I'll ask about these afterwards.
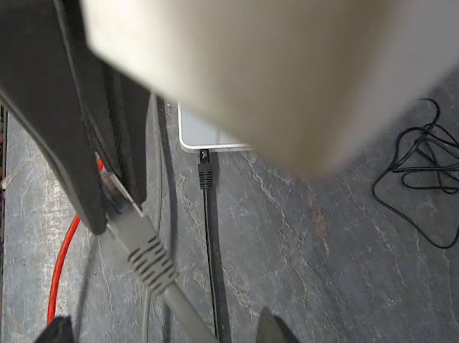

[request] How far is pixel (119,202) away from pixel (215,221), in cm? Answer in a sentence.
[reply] A string stretched from pixel (119,202) to pixel (215,221) would measure 21.7 cm.
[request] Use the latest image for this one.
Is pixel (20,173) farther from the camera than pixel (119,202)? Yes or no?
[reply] Yes.
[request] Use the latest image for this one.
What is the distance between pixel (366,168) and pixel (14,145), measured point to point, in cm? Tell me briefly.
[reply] Straight-line distance, pixel (366,168) to pixel (14,145): 34.0 cm.
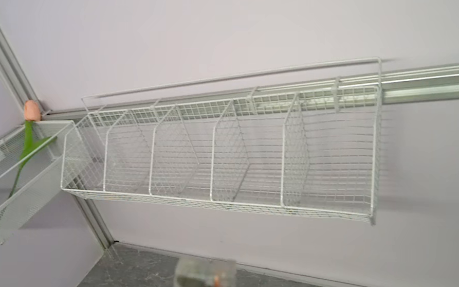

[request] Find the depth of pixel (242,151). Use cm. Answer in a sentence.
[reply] Seen from the camera, pixel (242,151) lies at a depth of 64.6 cm.
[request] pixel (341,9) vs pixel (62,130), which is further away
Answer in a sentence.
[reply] In this photo, of pixel (341,9) and pixel (62,130), the more distant one is pixel (62,130).
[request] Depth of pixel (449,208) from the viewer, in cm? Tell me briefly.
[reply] The distance between the lens and pixel (449,208) is 55.6 cm.
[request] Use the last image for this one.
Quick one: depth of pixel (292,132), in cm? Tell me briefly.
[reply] The range from the camera to pixel (292,132) is 58.2 cm.
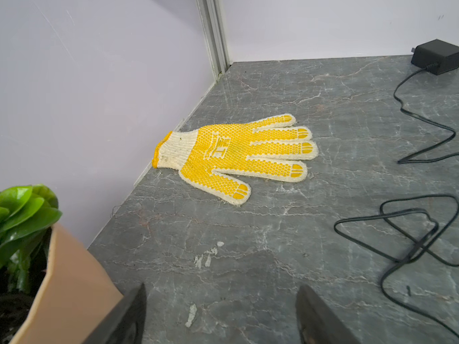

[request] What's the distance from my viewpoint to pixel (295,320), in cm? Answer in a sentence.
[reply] From the viewpoint of this photo, pixel (295,320) is 19.0 cm away.
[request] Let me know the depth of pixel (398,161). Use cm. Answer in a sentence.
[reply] As far as I can tell, pixel (398,161) is 26.8 cm from the camera.
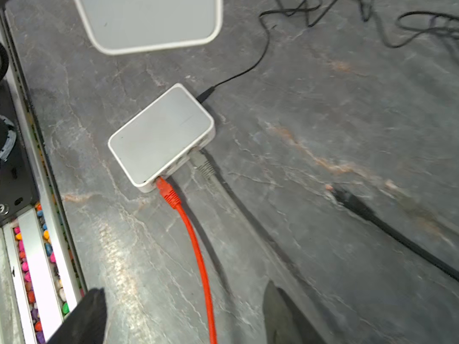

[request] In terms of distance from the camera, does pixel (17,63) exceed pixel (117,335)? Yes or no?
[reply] Yes.
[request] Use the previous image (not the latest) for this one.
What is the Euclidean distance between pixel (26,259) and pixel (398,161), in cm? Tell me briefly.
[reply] The distance from pixel (26,259) to pixel (398,161) is 35.0 cm.
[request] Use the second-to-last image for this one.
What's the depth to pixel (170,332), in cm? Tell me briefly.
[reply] From the lens, pixel (170,332) is about 20.1 cm away.
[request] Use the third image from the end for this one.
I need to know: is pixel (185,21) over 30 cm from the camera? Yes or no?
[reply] Yes.
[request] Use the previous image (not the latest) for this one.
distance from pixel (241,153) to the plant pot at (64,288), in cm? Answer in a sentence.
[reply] The vector from pixel (241,153) to the plant pot at (64,288) has a length of 24.4 cm.
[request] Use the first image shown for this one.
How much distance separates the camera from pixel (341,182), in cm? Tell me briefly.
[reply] The depth of pixel (341,182) is 35.0 cm.
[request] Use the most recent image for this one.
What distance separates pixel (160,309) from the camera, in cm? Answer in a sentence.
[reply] Relative to the camera, pixel (160,309) sits at a depth of 26.5 cm.
